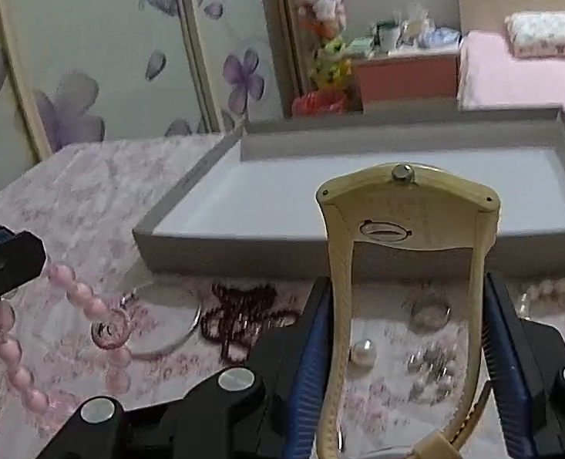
Distance from camera: which is greater, point (x=479, y=50) or point (x=45, y=20)? Format: JSON
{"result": "point (x=479, y=50)"}

Distance from camera: which is greater, point (x=361, y=335) or point (x=300, y=187)? Format: JSON
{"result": "point (x=300, y=187)"}

Distance from camera: which is greater, point (x=391, y=258) or point (x=183, y=196)? Format: JSON
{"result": "point (x=183, y=196)"}

What is the distance between the camera and point (x=80, y=45) (meters)? Roughly is fine. Format: JSON
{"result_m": 1.16}

